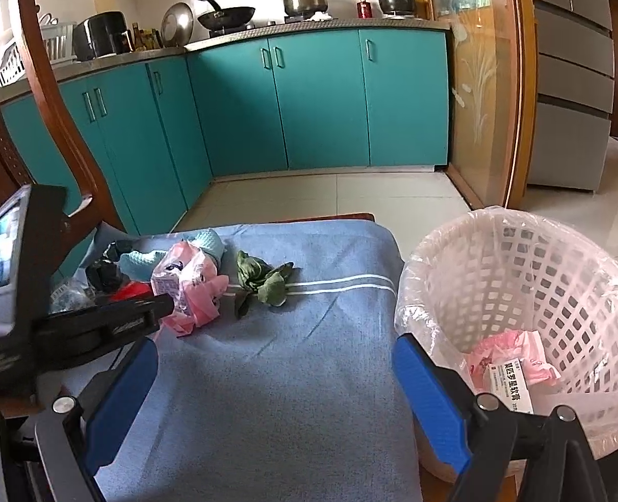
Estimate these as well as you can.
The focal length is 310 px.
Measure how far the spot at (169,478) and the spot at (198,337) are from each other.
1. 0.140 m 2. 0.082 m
1
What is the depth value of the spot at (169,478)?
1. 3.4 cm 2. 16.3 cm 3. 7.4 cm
2
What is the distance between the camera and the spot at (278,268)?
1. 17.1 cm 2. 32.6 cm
2
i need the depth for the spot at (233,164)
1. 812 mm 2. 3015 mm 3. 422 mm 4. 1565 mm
4
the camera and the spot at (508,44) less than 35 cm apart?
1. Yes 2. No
2
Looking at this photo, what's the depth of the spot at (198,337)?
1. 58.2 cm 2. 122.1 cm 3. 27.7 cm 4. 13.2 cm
3
